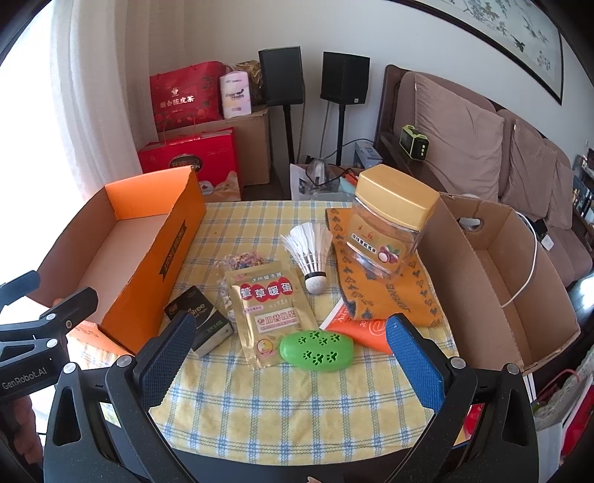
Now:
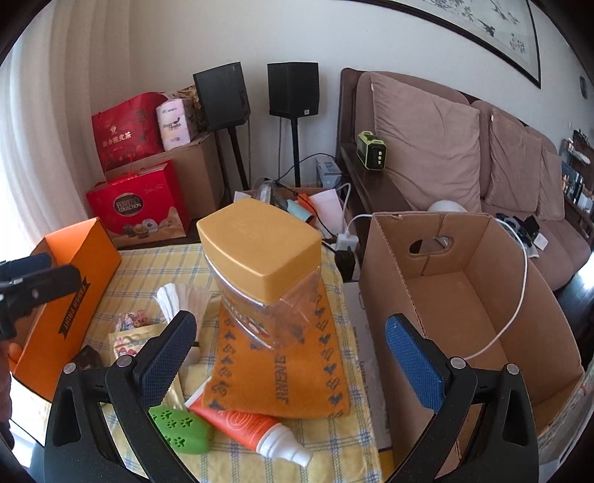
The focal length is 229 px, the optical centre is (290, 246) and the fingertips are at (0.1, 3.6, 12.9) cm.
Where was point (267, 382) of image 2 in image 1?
[390, 299]
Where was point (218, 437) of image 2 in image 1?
[356, 350]
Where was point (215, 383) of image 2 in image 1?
[360, 299]
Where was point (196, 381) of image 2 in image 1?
[325, 308]
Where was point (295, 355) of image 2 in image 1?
[400, 284]
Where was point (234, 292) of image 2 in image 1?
[385, 224]
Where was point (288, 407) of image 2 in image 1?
[411, 314]
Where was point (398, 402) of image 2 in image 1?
[460, 329]
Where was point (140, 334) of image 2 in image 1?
[264, 270]
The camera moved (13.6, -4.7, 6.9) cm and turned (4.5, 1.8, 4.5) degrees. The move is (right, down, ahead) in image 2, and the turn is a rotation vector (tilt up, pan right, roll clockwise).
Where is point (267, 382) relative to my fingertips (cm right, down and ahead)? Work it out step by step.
Same point in image 1: (390, 299)
Lens distortion: too large to triangulate
Depth ≈ 18.0 cm
Right of the camera ≈ -2.1 cm
Down from the camera ≈ 12.2 cm
Offset = (right, down, depth) − fingertips = (-2.1, 12.2, 18.0) − (0.1, 3.6, 12.9) = (-2.2, 8.6, 5.1) cm
Would closing now pinch that exact spot? no
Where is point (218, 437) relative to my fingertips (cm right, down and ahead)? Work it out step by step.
Same point in image 1: (356, 350)
Lens distortion: too large to triangulate
Depth ≈ 14.7 cm
Right of the camera ≈ -6.6 cm
Down from the camera ≈ 17.4 cm
Offset = (right, down, depth) − fingertips = (-6.6, 17.4, 14.7) − (0.1, 3.6, 12.9) = (-6.7, 13.8, 1.8) cm
Would closing now pinch that exact spot? no
